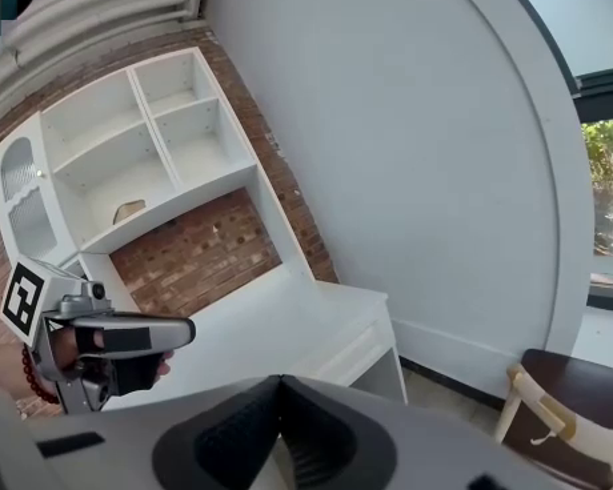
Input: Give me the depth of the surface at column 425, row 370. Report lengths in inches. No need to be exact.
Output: 34
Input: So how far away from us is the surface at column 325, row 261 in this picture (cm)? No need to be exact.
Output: 124
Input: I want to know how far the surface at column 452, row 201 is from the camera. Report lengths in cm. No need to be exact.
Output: 56
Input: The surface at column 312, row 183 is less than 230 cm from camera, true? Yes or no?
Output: Yes
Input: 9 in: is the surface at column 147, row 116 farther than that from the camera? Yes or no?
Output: Yes
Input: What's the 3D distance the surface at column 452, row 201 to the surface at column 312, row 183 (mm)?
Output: 688
